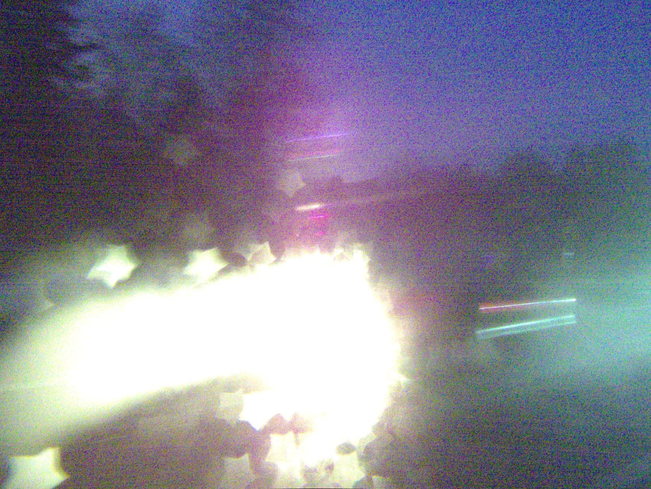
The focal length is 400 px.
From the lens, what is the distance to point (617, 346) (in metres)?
5.99

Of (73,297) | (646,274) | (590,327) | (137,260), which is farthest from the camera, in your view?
(646,274)

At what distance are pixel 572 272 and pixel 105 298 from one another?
63.1 feet

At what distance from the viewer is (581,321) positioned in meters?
5.09

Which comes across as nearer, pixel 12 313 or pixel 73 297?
pixel 12 313

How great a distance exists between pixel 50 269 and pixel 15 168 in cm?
352

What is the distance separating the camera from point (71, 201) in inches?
511

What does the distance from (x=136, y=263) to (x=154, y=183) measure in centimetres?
333

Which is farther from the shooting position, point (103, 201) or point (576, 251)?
point (576, 251)

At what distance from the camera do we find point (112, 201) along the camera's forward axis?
1502 cm

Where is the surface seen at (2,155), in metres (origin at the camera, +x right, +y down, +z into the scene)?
(-10.91, -2.89, 13.42)

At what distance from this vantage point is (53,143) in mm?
15947

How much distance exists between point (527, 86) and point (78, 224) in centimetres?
1633

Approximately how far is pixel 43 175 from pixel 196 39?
1587 centimetres

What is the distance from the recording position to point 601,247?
41832 mm

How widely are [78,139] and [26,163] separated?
8.90 ft

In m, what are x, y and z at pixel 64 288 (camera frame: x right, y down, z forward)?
(-7.51, 1.22, 11.45)

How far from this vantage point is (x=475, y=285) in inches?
189

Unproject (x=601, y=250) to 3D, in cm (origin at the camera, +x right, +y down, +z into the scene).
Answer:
(2889, 63, 4228)

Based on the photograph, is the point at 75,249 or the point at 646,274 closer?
the point at 75,249

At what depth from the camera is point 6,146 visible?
1370 cm

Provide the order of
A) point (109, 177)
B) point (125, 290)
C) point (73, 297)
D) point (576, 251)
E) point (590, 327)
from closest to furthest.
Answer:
point (590, 327), point (73, 297), point (125, 290), point (109, 177), point (576, 251)

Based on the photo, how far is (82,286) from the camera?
1172cm
